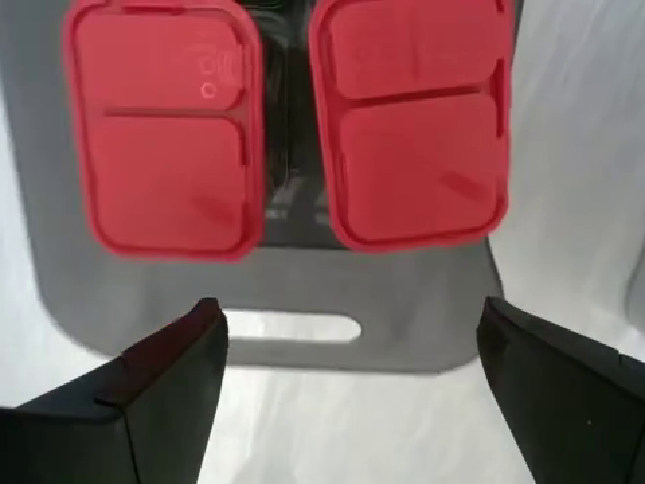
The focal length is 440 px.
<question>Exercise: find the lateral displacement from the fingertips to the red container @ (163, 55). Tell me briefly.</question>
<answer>It comes to 4.3 centimeters to the left.</answer>
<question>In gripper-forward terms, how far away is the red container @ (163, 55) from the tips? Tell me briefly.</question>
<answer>The red container @ (163, 55) is 0.6 centimeters ahead.</answer>
